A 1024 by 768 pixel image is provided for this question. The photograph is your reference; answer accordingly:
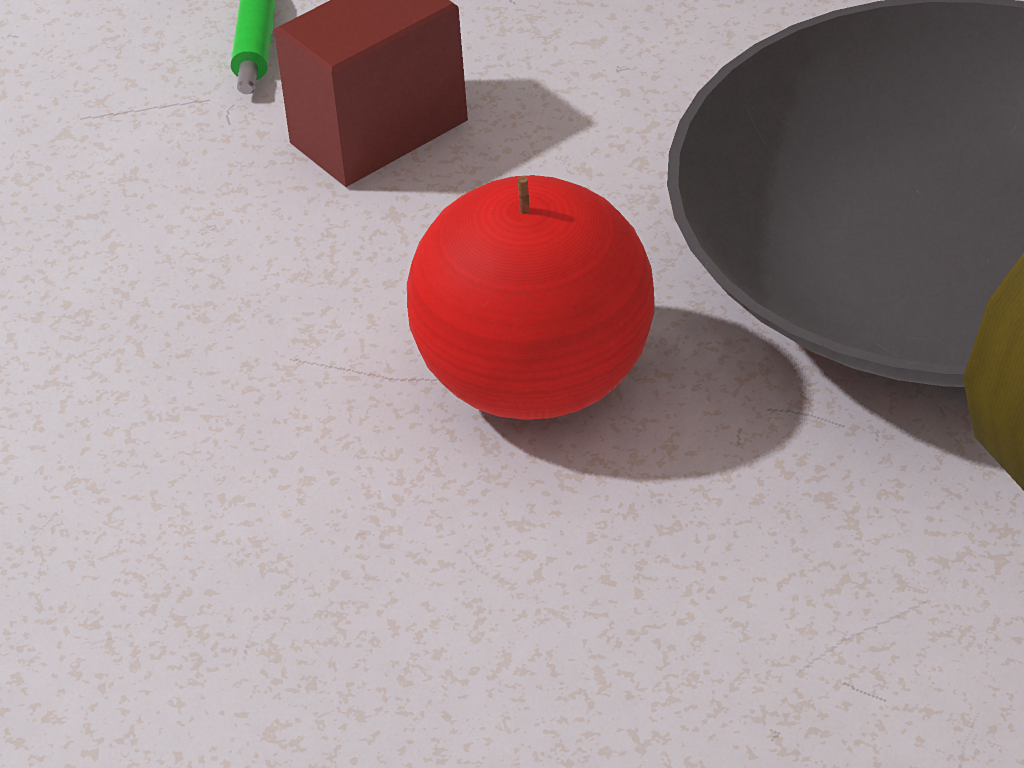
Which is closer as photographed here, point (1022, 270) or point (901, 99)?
point (1022, 270)

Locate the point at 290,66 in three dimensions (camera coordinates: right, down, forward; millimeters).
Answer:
(-62, -90, 779)

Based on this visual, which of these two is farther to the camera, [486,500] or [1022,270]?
[486,500]

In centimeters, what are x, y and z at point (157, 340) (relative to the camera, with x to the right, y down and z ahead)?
(-9.6, -1.2, 74.8)

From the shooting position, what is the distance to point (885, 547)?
0.68 m

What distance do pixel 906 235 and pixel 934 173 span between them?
0.03 metres

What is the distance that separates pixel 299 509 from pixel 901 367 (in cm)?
15.5

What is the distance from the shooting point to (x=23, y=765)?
646 millimetres

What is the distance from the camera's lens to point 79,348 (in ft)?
2.45

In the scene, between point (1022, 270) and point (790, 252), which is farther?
point (790, 252)

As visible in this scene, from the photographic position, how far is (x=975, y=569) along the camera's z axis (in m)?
0.67

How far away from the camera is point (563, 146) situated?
79.9 cm

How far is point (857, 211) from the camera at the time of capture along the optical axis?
76.5cm

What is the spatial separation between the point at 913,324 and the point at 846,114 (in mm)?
80

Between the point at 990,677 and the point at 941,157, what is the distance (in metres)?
0.19

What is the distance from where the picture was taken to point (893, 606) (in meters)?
0.67

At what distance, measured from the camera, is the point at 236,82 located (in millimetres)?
829

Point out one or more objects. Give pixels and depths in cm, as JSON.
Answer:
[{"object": "block", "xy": [370, 81], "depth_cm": 77.2}]
